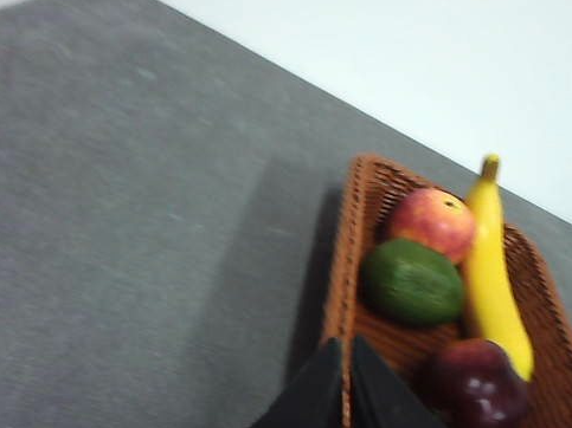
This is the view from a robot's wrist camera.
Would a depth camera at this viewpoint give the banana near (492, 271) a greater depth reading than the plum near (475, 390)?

Yes.

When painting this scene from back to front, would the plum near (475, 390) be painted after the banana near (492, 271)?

Yes.

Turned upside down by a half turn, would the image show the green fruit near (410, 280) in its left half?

Yes.

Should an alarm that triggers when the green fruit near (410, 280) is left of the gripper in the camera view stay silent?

Yes.

